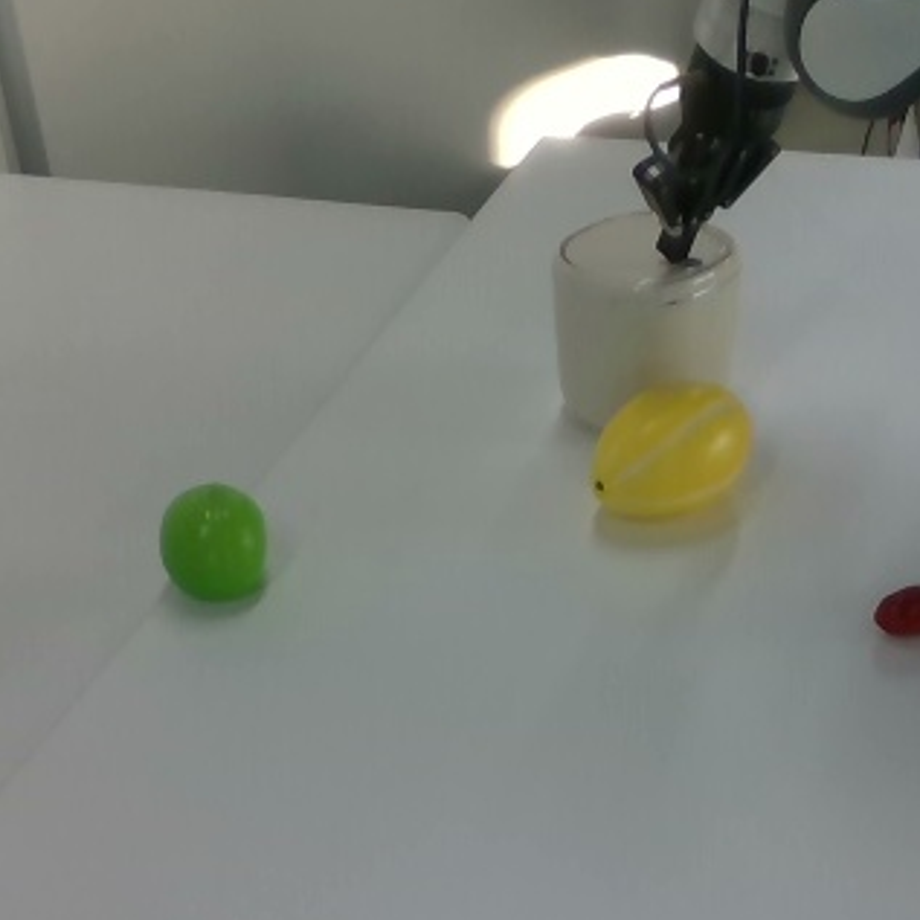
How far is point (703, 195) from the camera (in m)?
1.267
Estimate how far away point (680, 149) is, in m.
1.233
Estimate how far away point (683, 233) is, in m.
1.308
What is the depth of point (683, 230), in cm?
130.7
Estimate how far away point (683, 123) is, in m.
1.222
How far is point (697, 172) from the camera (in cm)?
125.0
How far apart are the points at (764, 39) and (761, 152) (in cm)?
15.4
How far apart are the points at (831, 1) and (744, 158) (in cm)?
24.7
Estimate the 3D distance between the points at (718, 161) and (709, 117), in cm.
4.3
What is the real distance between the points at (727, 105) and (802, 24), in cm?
16.1
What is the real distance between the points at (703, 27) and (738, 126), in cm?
7.1
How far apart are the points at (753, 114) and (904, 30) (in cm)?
20.1
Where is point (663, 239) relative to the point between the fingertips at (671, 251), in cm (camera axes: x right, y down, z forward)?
-0.9, -0.5, -1.7
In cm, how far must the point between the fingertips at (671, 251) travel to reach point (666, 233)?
2.5
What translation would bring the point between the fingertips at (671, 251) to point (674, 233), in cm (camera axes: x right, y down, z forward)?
-0.2, -0.7, -3.0
